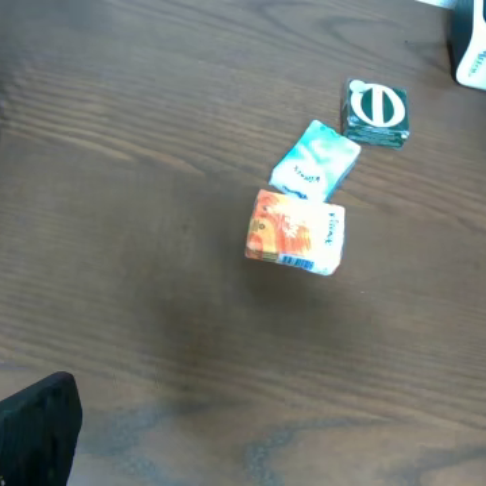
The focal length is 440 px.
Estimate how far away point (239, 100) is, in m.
0.432
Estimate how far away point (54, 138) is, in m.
0.373
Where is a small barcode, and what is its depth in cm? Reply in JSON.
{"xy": [304, 263], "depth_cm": 34.6}
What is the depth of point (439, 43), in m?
0.537
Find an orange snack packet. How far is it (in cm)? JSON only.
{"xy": [294, 238], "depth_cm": 34.3}
